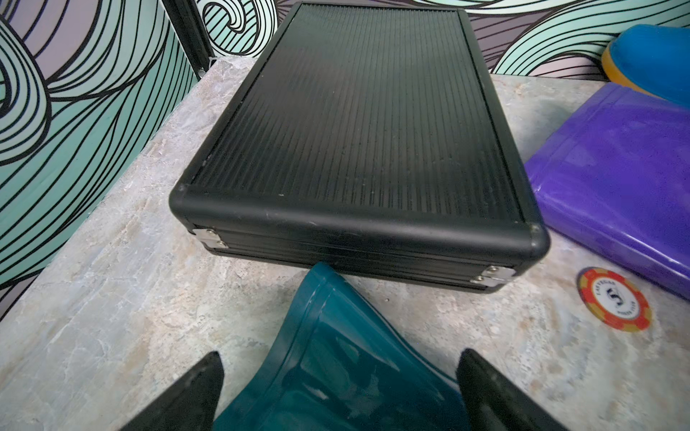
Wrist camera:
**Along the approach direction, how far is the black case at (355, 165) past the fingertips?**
Roughly 8.2 cm

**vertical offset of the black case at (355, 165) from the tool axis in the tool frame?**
Up by 5.0 cm

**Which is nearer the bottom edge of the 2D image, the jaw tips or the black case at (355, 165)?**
The jaw tips

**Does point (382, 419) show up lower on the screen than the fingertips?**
Yes

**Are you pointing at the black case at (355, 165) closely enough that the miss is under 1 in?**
No

